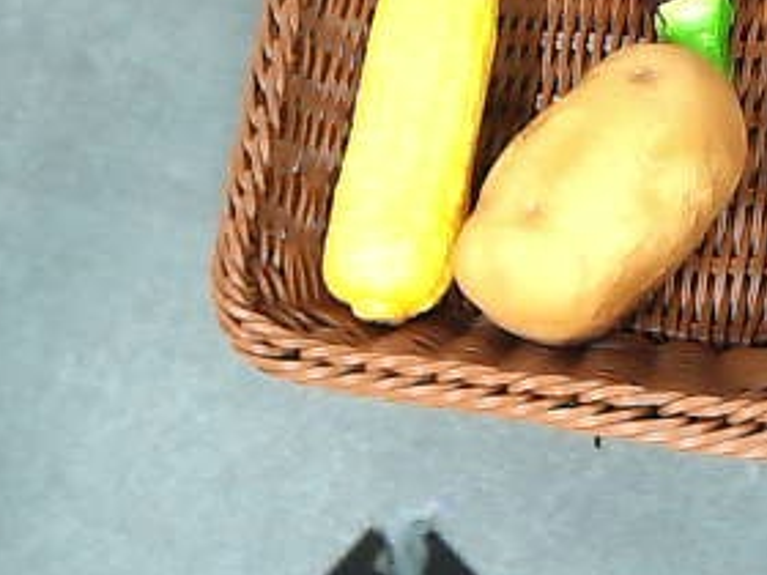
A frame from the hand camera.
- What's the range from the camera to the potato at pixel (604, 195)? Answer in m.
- 0.322m.
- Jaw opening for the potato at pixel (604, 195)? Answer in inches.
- 2.2in.
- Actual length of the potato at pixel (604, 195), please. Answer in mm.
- 90mm.
